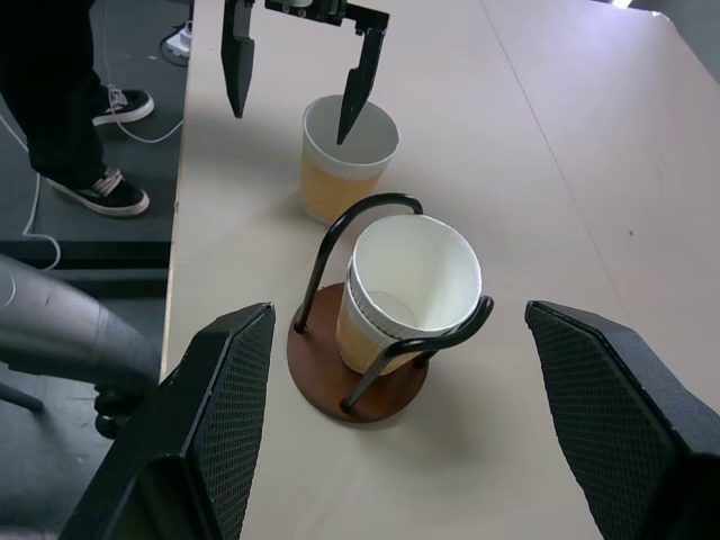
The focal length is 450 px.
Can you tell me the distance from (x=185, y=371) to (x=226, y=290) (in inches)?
10.60

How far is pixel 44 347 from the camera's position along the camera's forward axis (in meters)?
0.447

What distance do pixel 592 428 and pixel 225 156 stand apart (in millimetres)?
376

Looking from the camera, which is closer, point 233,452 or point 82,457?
point 233,452

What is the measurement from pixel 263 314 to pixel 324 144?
0.290 meters

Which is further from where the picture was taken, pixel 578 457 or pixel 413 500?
pixel 413 500

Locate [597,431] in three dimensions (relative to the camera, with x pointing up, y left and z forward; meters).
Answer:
(-0.027, -0.041, 0.075)

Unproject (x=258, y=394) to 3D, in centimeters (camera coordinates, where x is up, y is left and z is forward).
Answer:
(-2.5, 1.9, 8.8)

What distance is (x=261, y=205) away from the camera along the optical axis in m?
0.377

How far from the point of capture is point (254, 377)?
0.282 feet

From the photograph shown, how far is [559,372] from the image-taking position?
3.53 inches

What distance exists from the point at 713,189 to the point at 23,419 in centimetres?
124.7

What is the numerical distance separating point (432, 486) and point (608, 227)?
12.98 inches

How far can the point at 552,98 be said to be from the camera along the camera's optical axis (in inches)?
22.12

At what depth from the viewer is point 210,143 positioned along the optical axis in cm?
39.7

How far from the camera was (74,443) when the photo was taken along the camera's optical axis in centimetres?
90.6

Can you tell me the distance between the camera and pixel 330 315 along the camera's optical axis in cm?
32.8

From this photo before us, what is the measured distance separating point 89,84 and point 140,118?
28.2 cm

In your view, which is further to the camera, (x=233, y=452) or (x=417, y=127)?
(x=417, y=127)

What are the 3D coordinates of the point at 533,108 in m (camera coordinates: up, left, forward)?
(0.199, -0.221, 0.541)

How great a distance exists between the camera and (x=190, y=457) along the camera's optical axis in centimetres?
5.8

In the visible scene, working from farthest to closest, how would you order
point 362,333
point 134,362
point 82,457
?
1. point 82,457
2. point 134,362
3. point 362,333

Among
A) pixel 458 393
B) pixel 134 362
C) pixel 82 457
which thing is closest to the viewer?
pixel 458 393
